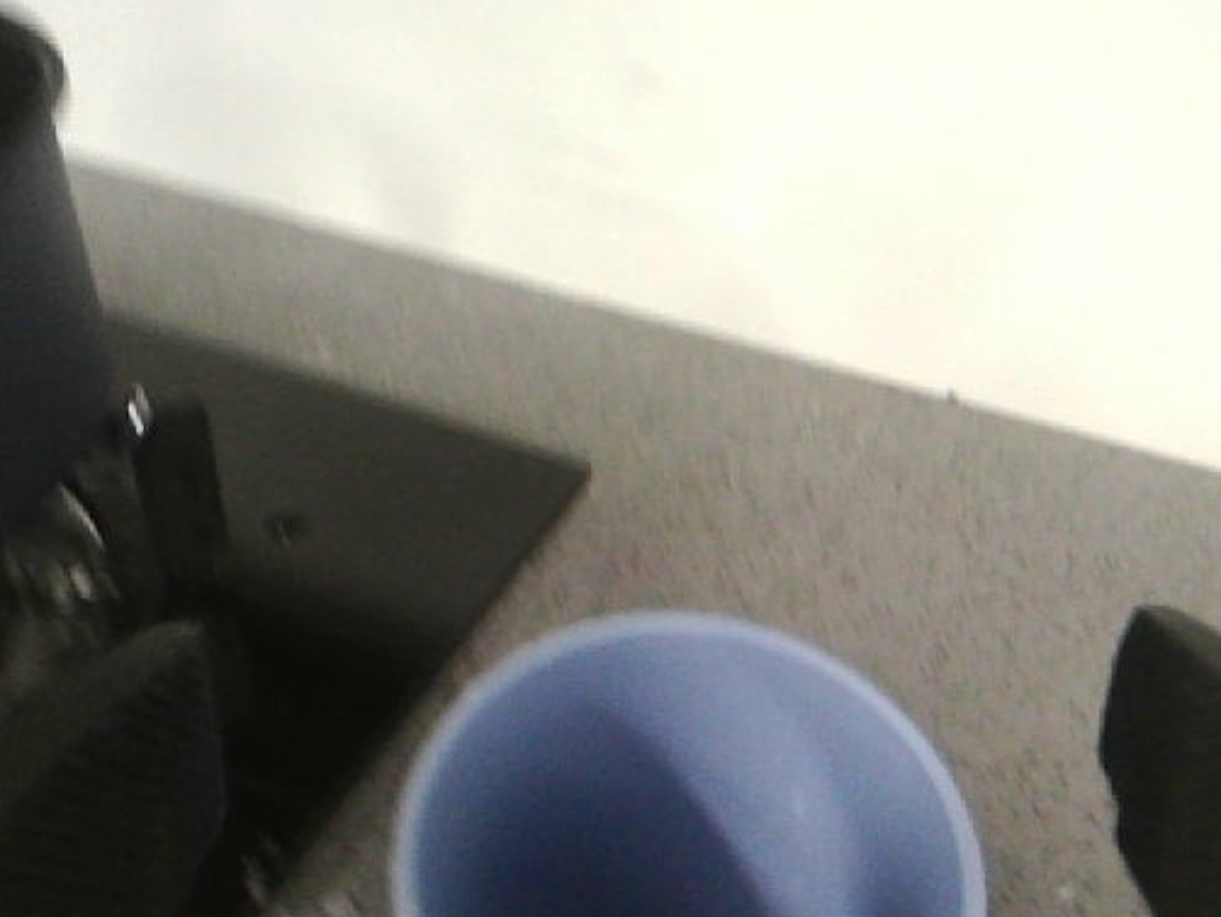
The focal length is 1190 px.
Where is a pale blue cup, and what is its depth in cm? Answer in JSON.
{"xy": [667, 799], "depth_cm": 22.5}
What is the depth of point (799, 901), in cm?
22.6
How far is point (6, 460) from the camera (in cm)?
25.3
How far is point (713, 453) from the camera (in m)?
0.421
